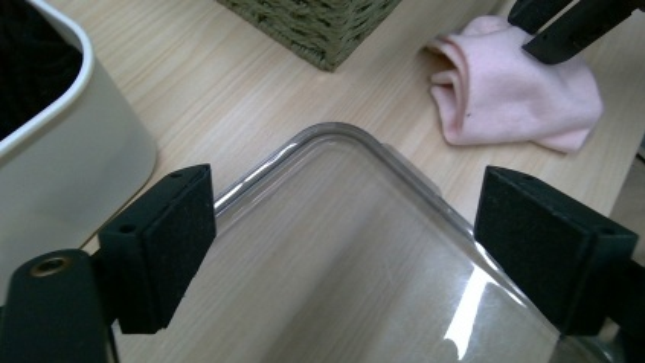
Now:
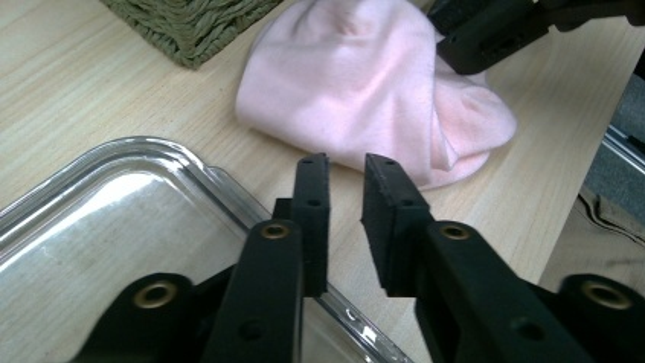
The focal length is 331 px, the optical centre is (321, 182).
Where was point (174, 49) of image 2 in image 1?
[320, 59]
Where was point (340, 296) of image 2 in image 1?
[459, 219]
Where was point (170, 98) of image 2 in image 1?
[319, 92]
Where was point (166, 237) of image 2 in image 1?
[334, 182]
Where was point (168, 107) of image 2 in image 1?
[319, 98]
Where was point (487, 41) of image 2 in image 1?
moved
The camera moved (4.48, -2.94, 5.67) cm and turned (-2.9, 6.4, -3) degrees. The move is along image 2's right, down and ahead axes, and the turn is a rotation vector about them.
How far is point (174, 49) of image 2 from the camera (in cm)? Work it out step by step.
Match in image 1: (320, 59)
Lens distortion: small
Corrected for the turn = (320, 59) rotated by (2.9, -6.4, 3) degrees = (290, 38)
Parallax in x = 290 - 174 = 116 px
Pixels from centre = 290 - 321 = -31 px
Depth = (focal length * move right - pixels from centre * move ahead) / parallax = (331 * 4.48 - (-31) * 5.67) / 116 = (1482.88 - (-175.77)) / 116 = 1658.65 / 116 = 14.3 cm
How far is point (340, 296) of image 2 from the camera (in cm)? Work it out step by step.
Match in image 1: (459, 219)
Lens distortion: small
Corrected for the turn = (459, 219) rotated by (2.9, -6.4, 3) degrees = (415, 207)
Parallax in y = 207 - 296 = -89 px
Pixels from centre = 207 - 182 = 25 px
Depth = (focal length * move down - pixels from centre * move ahead) / parallax = (331 * (-2.94) - 25 * 5.67) / (-89) = (-973.14 - 141.75) / (-89) = -1114.89 / (-89) = 12.5 cm
